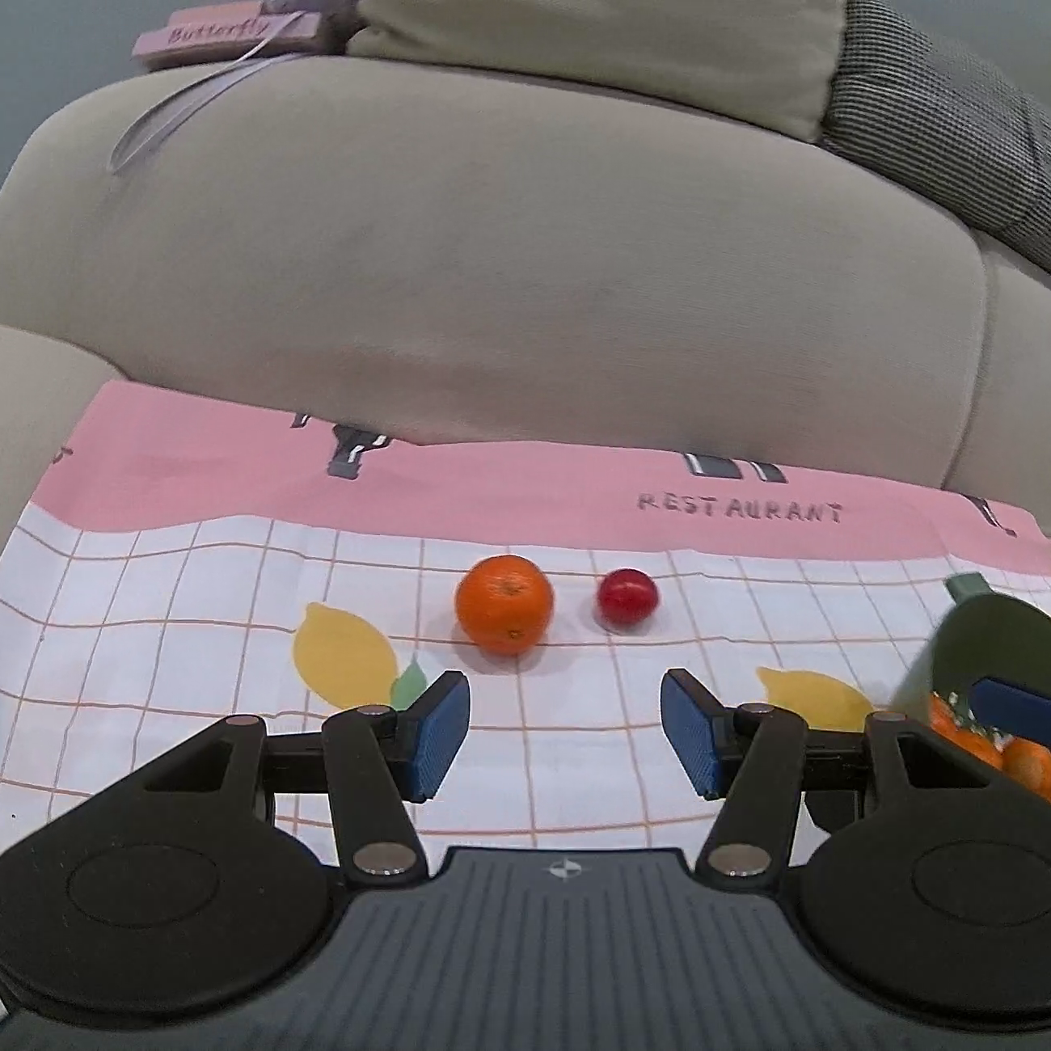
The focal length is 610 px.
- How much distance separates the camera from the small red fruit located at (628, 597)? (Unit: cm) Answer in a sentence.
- The estimated depth of the small red fruit located at (628, 597) from the camera is 30.8 cm.
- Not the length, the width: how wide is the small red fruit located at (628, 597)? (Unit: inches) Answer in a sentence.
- The small red fruit located at (628, 597) is roughly 1.3 in across.
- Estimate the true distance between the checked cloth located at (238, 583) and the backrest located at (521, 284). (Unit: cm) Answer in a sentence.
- The checked cloth located at (238, 583) and the backrest located at (521, 284) are 27.1 cm apart.
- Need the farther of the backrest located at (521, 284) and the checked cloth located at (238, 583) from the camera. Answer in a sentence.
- Between the checked cloth located at (238, 583) and the backrest located at (521, 284), the one that lies farther from the camera is the backrest.
